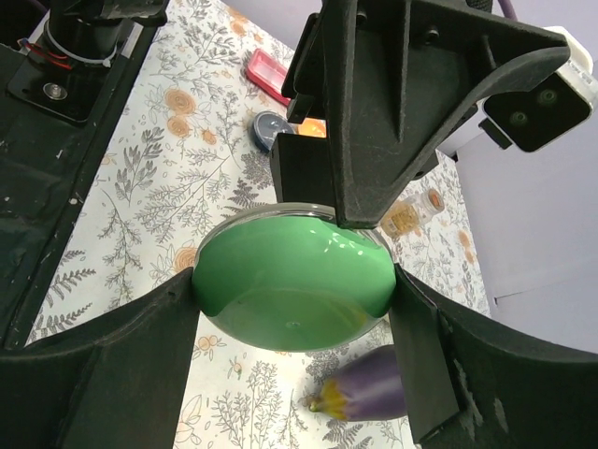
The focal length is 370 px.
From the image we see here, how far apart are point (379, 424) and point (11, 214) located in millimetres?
439

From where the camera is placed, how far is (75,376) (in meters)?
0.063

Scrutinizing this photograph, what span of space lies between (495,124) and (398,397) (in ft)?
0.950

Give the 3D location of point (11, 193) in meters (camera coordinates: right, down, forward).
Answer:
(-0.245, -0.030, 0.309)

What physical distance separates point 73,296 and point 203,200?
16.5 cm

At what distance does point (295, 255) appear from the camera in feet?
0.344

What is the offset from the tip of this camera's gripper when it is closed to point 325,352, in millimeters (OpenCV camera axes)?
(33, 127, 285)

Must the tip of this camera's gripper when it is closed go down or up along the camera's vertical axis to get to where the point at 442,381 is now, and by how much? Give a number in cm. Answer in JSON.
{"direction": "down", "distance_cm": 1.9}

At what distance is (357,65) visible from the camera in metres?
0.124

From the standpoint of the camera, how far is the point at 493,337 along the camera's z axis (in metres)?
0.079

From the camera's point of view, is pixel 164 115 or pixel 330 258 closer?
pixel 330 258

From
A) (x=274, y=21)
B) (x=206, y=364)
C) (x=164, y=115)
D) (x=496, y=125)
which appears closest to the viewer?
(x=496, y=125)

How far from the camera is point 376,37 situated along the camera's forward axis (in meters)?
0.130

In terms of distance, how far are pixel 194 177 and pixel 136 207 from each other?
0.080m

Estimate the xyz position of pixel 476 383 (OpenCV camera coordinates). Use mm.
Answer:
(36, 31, 73)

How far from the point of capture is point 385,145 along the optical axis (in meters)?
0.117

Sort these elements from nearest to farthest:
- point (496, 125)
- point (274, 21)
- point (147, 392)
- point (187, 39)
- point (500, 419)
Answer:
point (500, 419), point (147, 392), point (496, 125), point (187, 39), point (274, 21)

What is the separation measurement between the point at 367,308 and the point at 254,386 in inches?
11.34

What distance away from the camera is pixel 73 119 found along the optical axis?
14.27 inches

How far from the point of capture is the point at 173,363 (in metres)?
0.109

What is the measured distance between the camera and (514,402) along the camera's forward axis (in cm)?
6.1

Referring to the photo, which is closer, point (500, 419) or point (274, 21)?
point (500, 419)

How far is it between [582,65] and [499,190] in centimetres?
68.4

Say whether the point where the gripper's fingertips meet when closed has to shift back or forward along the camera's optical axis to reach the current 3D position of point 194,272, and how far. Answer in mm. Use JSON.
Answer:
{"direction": "back", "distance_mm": 24}

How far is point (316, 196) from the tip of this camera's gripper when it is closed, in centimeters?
4.8

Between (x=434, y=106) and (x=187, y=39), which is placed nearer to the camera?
(x=434, y=106)

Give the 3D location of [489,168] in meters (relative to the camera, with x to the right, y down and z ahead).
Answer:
(0.437, -0.137, 0.839)
